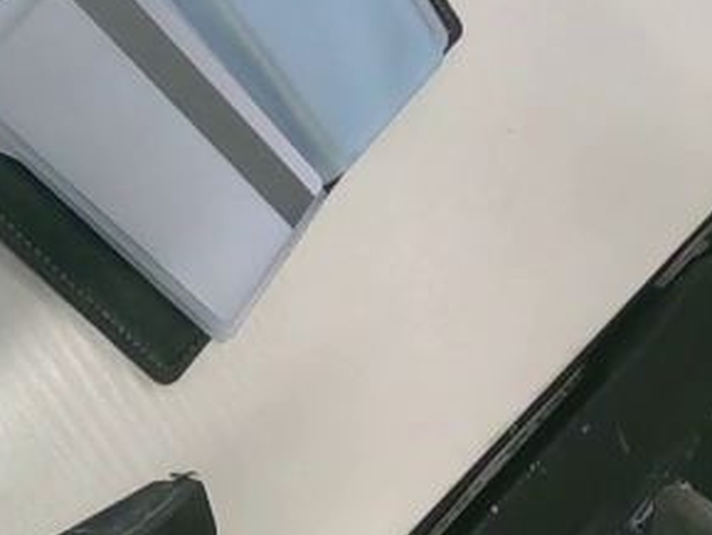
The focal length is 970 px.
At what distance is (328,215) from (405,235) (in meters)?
0.031

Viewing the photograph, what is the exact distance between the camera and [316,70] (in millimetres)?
289

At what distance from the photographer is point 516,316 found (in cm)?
35.7

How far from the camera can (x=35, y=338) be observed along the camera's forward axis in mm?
254

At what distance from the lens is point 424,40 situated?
315 millimetres

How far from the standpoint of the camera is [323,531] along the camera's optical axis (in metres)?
0.308

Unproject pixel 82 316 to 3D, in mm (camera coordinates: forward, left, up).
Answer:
(261, 71, -14)

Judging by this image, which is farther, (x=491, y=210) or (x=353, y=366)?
(x=491, y=210)

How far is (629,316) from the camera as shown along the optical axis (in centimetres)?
40.2

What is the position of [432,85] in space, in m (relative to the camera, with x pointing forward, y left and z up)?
(0.330, -0.026, 0.060)

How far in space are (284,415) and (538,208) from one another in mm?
130

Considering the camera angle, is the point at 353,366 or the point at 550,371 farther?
the point at 550,371

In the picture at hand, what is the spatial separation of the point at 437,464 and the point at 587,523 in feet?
0.299

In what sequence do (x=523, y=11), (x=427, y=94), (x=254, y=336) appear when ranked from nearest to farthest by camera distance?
(x=254, y=336) → (x=427, y=94) → (x=523, y=11)

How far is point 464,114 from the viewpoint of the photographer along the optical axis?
0.339 m

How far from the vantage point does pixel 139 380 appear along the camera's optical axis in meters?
0.271

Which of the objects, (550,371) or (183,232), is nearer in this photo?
(183,232)

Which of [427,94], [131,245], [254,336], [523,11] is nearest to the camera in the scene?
[131,245]

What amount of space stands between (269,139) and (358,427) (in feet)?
0.320

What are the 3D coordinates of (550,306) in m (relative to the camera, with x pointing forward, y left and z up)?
(0.369, -0.075, -0.015)

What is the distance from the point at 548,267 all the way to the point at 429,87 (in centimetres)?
8.5

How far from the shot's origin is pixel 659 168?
40.7cm

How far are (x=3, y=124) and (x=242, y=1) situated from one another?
0.074 m
